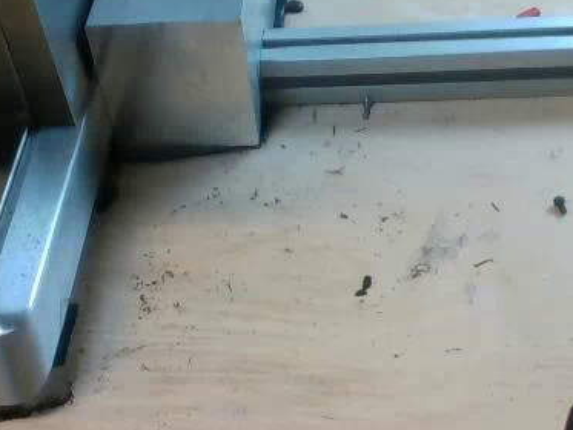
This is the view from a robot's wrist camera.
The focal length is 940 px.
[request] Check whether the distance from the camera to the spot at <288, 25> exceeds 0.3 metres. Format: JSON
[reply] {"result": true}
